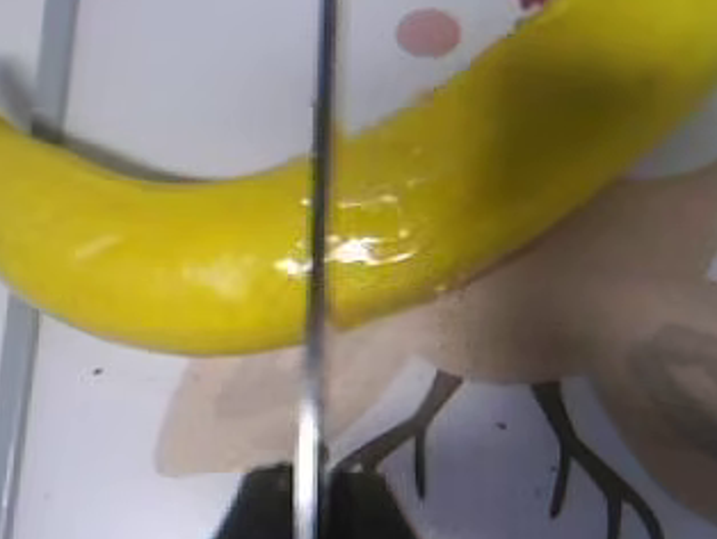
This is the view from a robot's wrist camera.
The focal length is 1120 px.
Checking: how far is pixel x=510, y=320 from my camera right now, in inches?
Close to 8.9 inches.

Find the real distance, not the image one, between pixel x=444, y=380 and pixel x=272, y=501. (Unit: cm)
That's roughly 12.2 centimetres.

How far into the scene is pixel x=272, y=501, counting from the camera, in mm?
Roughly 107 millimetres from the viewpoint.

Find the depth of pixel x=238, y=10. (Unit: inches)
Close to 9.3 inches.

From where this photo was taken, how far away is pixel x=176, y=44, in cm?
Looks like 23.9 centimetres.

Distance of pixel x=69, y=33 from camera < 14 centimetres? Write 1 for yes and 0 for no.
0

